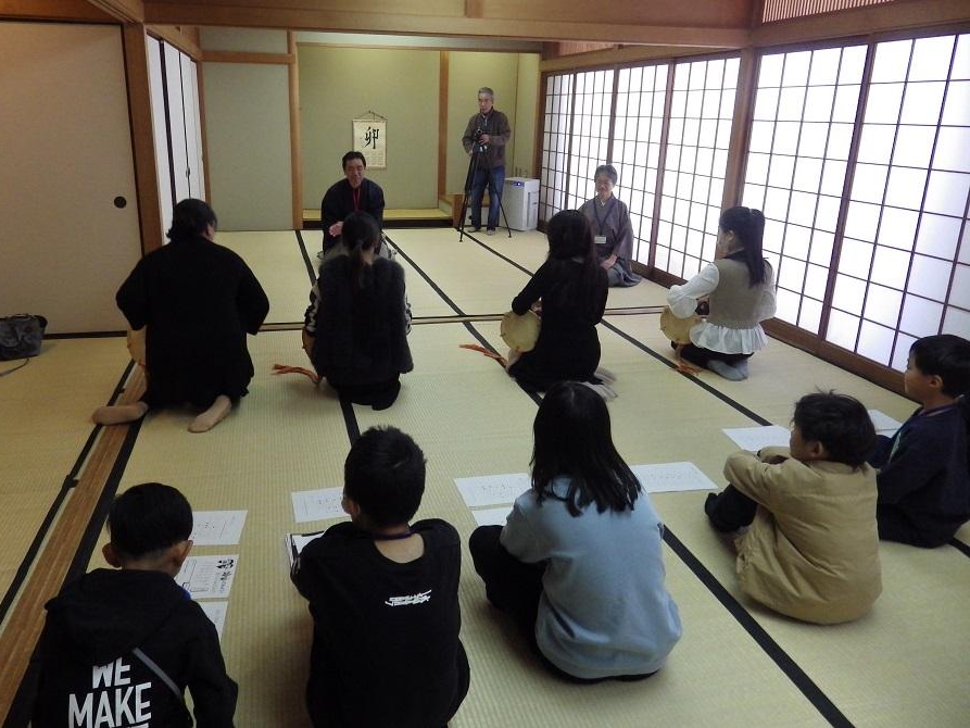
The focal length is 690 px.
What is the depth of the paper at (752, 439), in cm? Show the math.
Edges: (726, 436), (789, 430)
Actual size ≈ 28.4 cm
Size in the image = sqrt((789 - 726)^2 + (436 - 430)^2) = 63 px
Depth = focal length * actual size / size in the image = 690 * 28.4 / 63 = 311.0 cm
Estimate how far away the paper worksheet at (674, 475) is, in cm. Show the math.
Edges: (631, 467), (717, 487)
Actual size ≈ 35.0 cm
Size in the image = sqrt((717 - 631)^2 + (487 - 467)^2) = 88 px
Depth = focal length * actual size / size in the image = 690 * 35.0 / 88 = 274.4 cm
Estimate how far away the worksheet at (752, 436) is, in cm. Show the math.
Edges: (727, 436), (789, 430)
Actual size ≈ 28.3 cm
Size in the image = sqrt((789 - 727)^2 + (436 - 430)^2) = 62 px
Depth = focal length * actual size / size in the image = 690 * 28.3 / 62 = 315.0 cm
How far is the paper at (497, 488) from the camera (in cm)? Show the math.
Edges: (458, 491), (530, 485)
Actual size ≈ 27.4 cm
Size in the image = sqrt((530 - 458)^2 + (491 - 485)^2) = 72 px
Depth = focal length * actual size / size in the image = 690 * 27.4 / 72 = 262.6 cm
